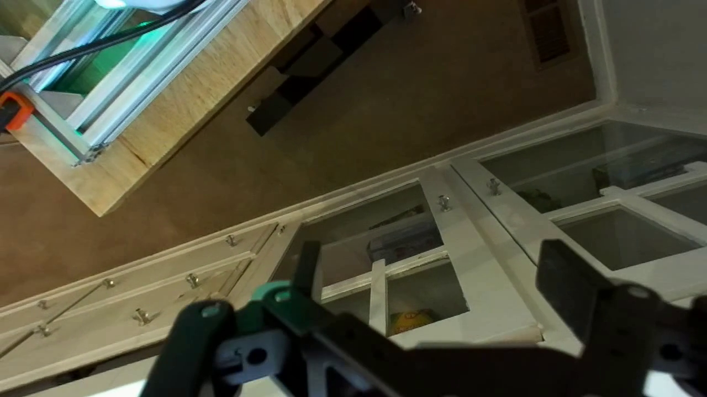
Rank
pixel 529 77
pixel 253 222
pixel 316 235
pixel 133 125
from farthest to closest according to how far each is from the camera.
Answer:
pixel 253 222 > pixel 529 77 > pixel 316 235 > pixel 133 125

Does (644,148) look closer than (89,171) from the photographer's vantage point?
No

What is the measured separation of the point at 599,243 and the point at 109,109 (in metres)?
0.638

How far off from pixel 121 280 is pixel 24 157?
541 millimetres

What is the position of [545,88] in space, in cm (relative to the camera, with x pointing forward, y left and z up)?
(127.7, -59.6, 35.6)

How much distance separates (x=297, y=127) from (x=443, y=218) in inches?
27.07

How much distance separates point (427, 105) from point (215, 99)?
0.937 metres

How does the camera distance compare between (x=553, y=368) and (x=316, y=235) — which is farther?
(x=316, y=235)

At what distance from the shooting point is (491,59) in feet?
4.105

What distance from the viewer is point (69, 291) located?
143.3 centimetres

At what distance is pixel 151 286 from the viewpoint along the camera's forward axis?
112.7cm

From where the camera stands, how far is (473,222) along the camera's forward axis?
2.491 feet

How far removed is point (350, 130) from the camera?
132.4 cm

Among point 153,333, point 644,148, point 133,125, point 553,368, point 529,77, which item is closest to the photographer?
point 553,368

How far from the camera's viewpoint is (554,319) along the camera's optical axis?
0.425 m

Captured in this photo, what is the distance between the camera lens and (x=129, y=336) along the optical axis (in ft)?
2.430

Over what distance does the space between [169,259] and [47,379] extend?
0.601m

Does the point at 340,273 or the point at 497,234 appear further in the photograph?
the point at 340,273

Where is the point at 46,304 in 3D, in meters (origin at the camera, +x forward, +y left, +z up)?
(1.358, 1.038, -0.347)

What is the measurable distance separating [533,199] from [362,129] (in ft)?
2.060

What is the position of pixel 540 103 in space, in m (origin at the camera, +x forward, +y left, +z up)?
(1.291, -0.587, 0.312)

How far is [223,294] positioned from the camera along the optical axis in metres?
0.881

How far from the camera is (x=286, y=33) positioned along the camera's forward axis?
1.453ft
